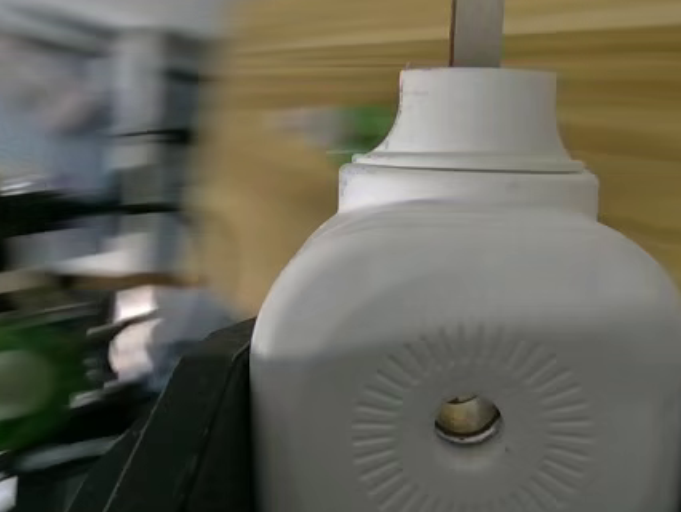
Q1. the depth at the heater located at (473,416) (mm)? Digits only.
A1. 78

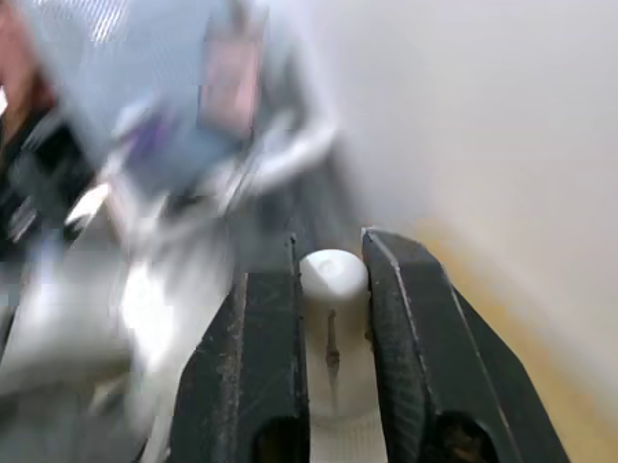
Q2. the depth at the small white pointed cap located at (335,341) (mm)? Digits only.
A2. 92

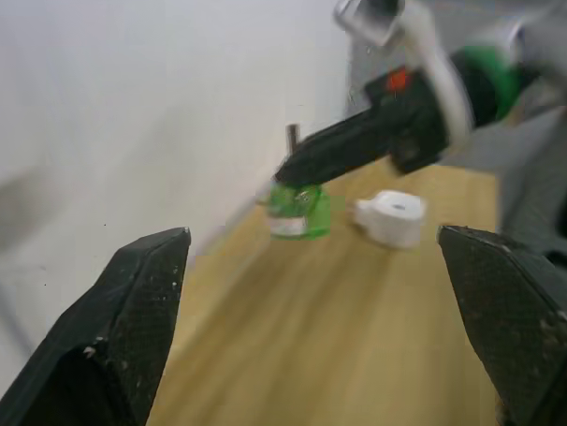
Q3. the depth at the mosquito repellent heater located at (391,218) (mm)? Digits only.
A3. 398

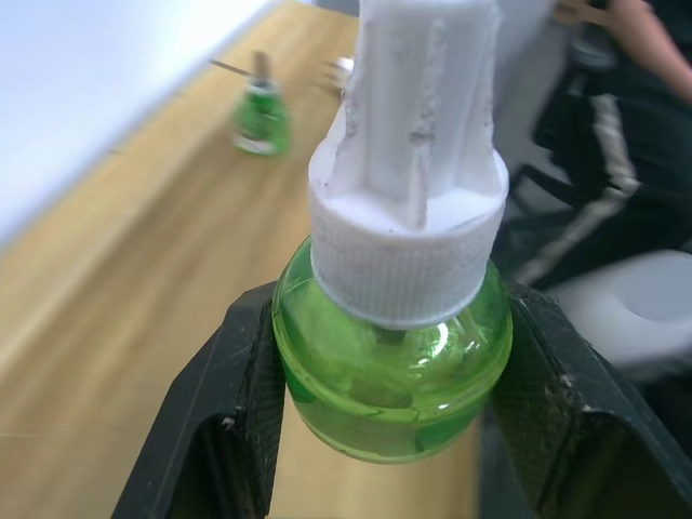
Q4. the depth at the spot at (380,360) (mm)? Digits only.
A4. 64

